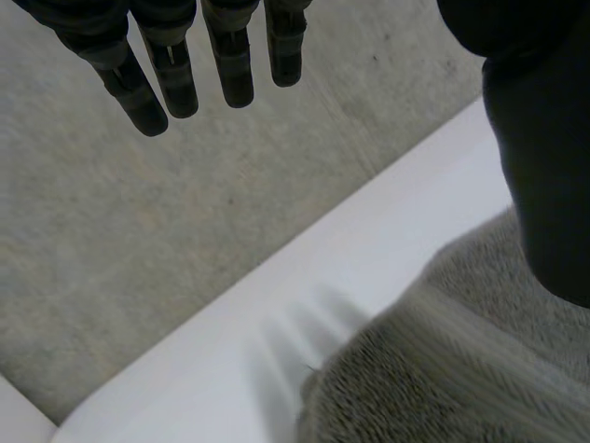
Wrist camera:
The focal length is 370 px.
Input: For this photo, is the surface at [453, 88] or the surface at [72, 286] closer to the camera?
Output: the surface at [72, 286]
Input: What's the distance to the surface at [65, 282] from the camera position? (Unit: centimeters)
Output: around 47.1 cm
Input: Tell me the distance from the camera to the surface at [223, 172]. (Unit: centimeters)
Output: around 51.4 cm
